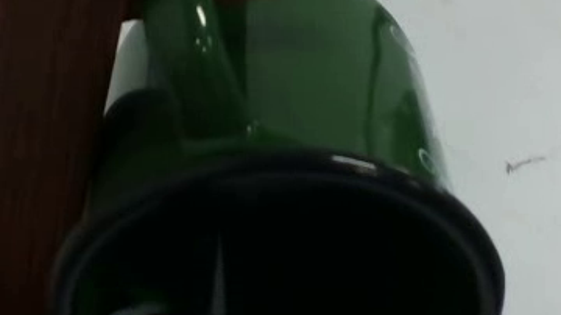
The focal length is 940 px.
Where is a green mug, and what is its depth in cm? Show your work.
Pixel: (296, 100)
Edge pixels: (105, 119), (475, 220)
Apparent span = √((475 - 105)² + (220 - 119)²) = 384 px
Real span ≈ 7.4 cm
Depth = focal length × real span / apparent span = 940 × 7.4 / 384 = 18.1 cm
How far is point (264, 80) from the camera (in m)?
0.17
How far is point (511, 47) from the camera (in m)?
0.43
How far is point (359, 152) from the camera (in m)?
0.17
